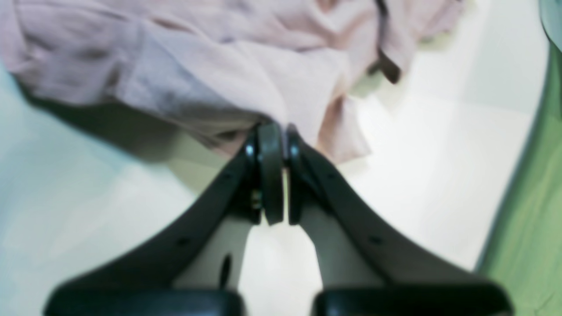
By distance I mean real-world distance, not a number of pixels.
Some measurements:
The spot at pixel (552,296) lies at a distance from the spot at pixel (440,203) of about 21.3 centimetres.
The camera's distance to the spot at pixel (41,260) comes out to 15.4 centimetres.
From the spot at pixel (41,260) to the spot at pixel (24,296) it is 2.7 centimetres.
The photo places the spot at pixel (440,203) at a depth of 23.6 centimetres.
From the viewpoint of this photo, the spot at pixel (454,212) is 24.1 centimetres away.
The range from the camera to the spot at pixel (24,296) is 15.3 centimetres.
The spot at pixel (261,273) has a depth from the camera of 19.1 centimetres.
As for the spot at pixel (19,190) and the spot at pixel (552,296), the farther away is the spot at pixel (552,296).
